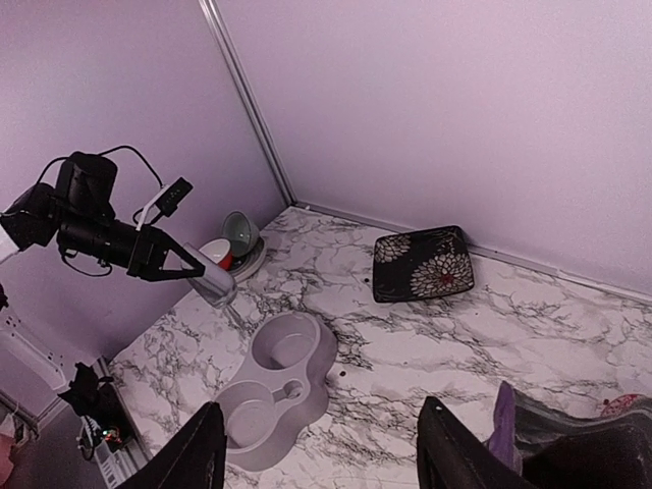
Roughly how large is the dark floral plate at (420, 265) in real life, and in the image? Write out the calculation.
True span ≈ 19.7 cm
Edges: (372, 273), (469, 257)
Span in pixels = √((469 - 372)² + (273 - 257)²) = 98 px
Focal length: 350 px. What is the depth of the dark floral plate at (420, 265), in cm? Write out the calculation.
Depth = focal length · true span / span in pixels = 350 · 19.7 / 98 = 70.4 cm
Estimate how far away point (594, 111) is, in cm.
37.3
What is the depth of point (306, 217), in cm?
99.0
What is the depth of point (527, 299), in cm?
54.3
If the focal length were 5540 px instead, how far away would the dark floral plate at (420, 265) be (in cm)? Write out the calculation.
Depth = focal length · true span / span in pixels = 5540 · 19.7 / 98 = 1113.7 cm
